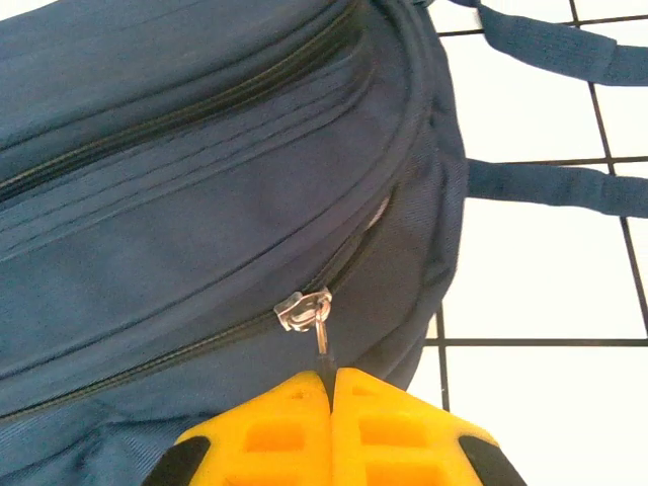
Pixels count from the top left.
Straight-line distance, the surface at (448, 285) to the surface at (199, 171): 13 centimeters.
Measured from the camera, the surface at (448, 285) is 20 centimeters away.
Between the surface at (553, 99) and the surface at (173, 273), the greater distance from the camera belongs to the surface at (553, 99).
The estimated depth of the surface at (99, 377) from the camera is 17 centimeters.
By my estimate, the surface at (541, 365) is 19 centimeters from the camera.
The distance from the surface at (173, 273) to the surface at (553, 99) is 24 centimeters.
From the viewpoint of this photo, the surface at (390, 334) is 19 centimeters away.
The camera sees the surface at (199, 171) at a depth of 19 centimeters.
